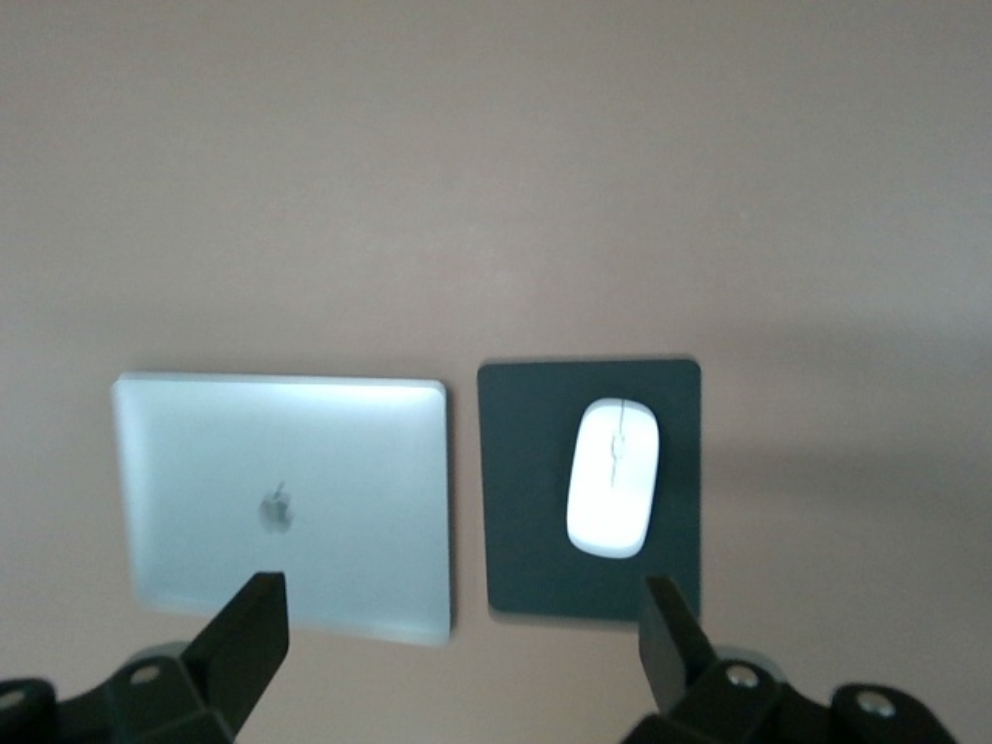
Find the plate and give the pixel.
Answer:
I can't answer that: there isn't a plate in the photo.
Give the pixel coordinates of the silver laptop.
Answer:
column 279, row 504
